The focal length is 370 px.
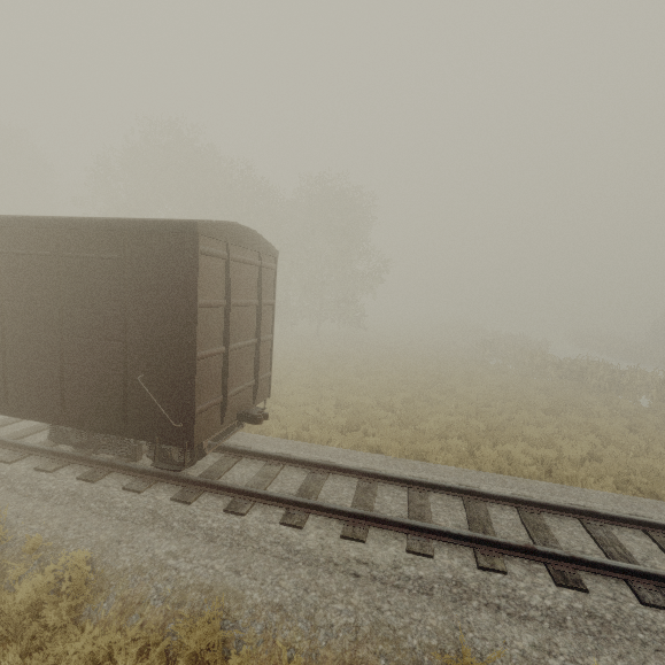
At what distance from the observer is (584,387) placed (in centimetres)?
1849

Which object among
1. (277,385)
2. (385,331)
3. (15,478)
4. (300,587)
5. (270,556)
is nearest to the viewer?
(300,587)

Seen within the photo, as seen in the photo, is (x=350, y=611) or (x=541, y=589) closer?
(x=350, y=611)

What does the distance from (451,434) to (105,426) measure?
9.56 m

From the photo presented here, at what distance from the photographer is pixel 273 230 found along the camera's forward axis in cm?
2877

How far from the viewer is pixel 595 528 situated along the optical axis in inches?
258

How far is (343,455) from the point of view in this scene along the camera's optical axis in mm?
9232

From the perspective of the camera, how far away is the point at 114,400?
20.5 feet

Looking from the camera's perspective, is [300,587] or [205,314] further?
[205,314]

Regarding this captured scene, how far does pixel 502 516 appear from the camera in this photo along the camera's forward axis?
680cm

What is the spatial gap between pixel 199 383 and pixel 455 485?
5349 mm

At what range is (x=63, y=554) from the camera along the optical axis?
482cm

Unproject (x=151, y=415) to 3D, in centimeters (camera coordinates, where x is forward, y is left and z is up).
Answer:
(613, 308, -140)

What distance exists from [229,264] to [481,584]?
6.36m

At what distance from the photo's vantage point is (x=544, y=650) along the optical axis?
4.32 meters

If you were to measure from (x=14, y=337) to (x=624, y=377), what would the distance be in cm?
2380

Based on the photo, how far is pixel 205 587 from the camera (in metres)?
4.86

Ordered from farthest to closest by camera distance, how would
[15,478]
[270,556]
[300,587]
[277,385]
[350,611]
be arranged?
[277,385] > [15,478] > [270,556] > [300,587] > [350,611]

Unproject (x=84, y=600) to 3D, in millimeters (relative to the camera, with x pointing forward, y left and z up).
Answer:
(4736, 3305, -3564)

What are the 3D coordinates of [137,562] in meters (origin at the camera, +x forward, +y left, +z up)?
(5.18, 2.83, -3.33)

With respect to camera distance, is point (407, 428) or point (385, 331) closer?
point (407, 428)

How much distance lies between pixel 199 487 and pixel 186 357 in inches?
106

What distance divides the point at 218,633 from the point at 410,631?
7.60ft
